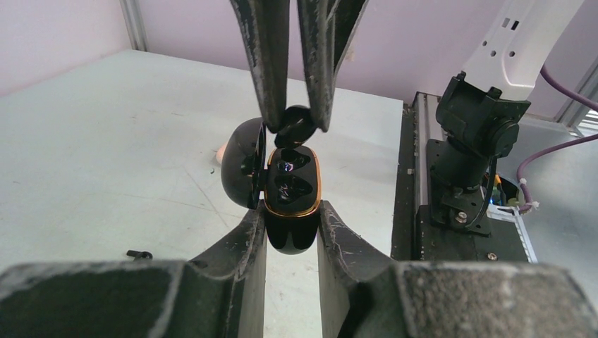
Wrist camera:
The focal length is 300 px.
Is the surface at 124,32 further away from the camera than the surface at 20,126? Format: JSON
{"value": true}
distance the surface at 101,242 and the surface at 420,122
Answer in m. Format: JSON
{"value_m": 0.541}
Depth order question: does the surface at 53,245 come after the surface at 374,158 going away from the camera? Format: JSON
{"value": false}
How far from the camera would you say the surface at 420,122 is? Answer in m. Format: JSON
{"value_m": 0.581}
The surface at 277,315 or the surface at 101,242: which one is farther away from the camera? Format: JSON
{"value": "surface at 101,242"}
